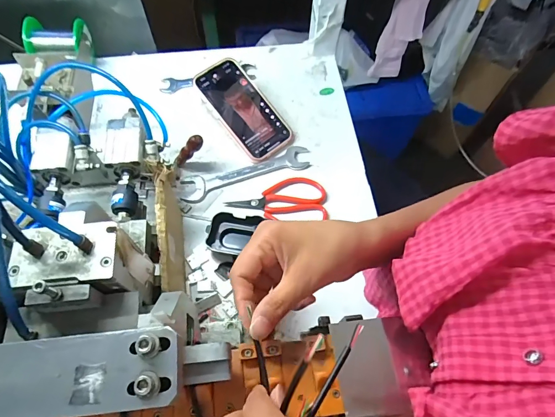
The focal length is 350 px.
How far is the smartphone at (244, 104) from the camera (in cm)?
49.9
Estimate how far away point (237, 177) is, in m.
0.481
